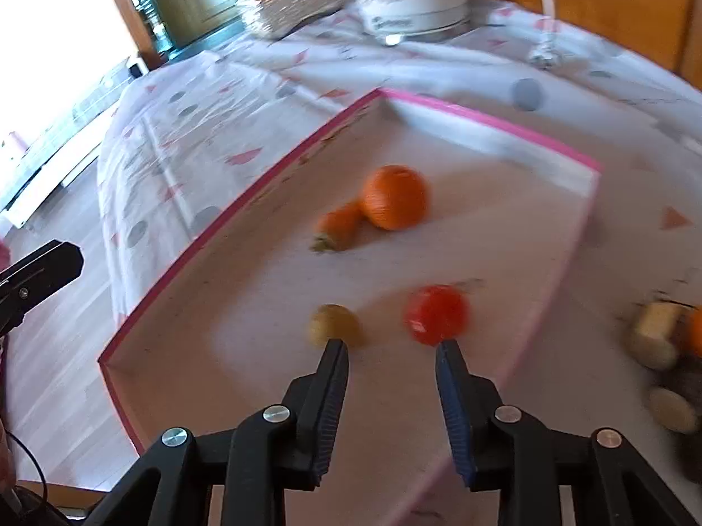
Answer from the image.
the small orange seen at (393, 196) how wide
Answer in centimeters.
3.9
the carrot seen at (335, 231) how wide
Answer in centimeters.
2.3
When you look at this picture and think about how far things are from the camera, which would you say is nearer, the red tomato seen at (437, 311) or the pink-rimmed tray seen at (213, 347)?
red tomato
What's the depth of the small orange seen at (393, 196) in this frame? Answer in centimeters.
18.8
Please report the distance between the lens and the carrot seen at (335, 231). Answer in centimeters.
19.7
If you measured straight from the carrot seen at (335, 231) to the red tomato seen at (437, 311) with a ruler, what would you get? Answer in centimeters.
7.9
